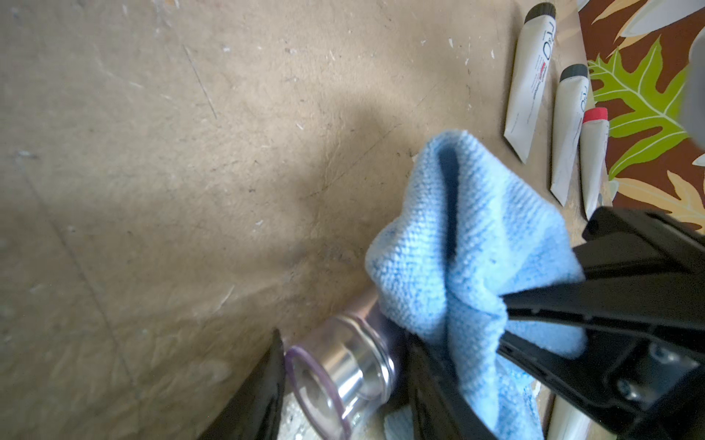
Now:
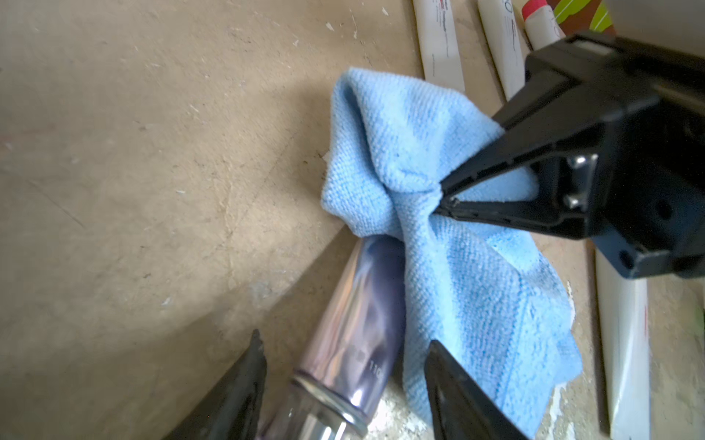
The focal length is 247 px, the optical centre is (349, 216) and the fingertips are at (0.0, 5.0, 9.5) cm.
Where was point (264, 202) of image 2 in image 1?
[359, 173]
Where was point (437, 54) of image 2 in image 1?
[521, 116]
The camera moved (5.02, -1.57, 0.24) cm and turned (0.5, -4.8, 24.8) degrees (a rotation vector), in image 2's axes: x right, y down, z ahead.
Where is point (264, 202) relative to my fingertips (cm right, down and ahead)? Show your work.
Same point in image 1: (359, 173)
Lens distortion: small
With the camera's turn undone = (359, 173) rotated by (-0.5, 4.8, -24.8) degrees = (361, 170)
Disparity in x = 361 - 264 = 97 px
Pixels from centre = 361 - 349 = 12 px
Depth = (focal length * move right - pixels from centre * move ahead) / disparity = (247 * 5.02 - 12 * 0.24) / 97 = (1239.94 - 2.88) / 97 = 1237.06 / 97 = 12.8 cm
Right of the camera = (x - centre x) * depth / focal length = (264 - 349) * 12.8 / 247 = -4.4 cm
Down from the camera = (y - centre y) * depth / focal length = (202 - 216) * 12.8 / 247 = -0.7 cm
From the fingertips = (right, down, depth) - fingertips = (-4.4, -0.7, 12.8) - (0.0, 5.0, 9.5) = (-4.4, -5.7, 3.3) cm
If I closed now, would that point be between the fingertips? no
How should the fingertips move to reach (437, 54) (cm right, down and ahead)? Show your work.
Same point in image 1: (521, 116)
Lens distortion: small, but non-square pixels can throw off triangulation
Estimated depth ~ 21.8 cm
Right of the camera ~ 7.7 cm
Down from the camera ~ -13.4 cm
From the fingertips = (right, down, depth) - fingertips = (7.7, -13.4, 21.8) - (0.0, 5.0, 9.5) = (7.7, -18.4, 12.3) cm
If I closed now, would that point be between the fingertips? no
